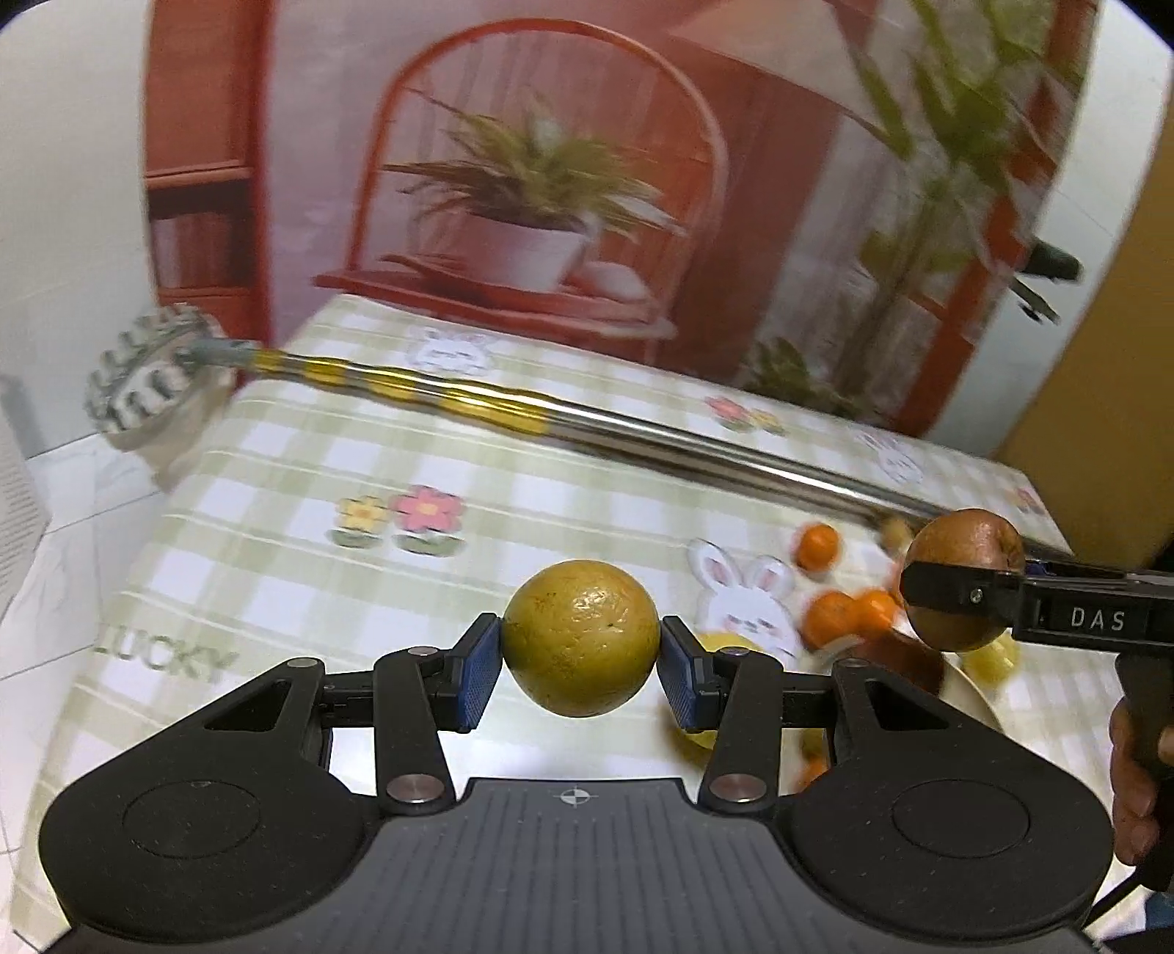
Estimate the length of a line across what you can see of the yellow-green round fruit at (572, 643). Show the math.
True size ≈ 4.0 cm
Edges: (517, 682), (647, 592)
Apparent size = √((647 − 517)² + (682 − 592)²) = 158 px
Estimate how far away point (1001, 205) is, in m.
0.51
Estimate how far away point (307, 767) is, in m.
0.06
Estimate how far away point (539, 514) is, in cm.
34.1
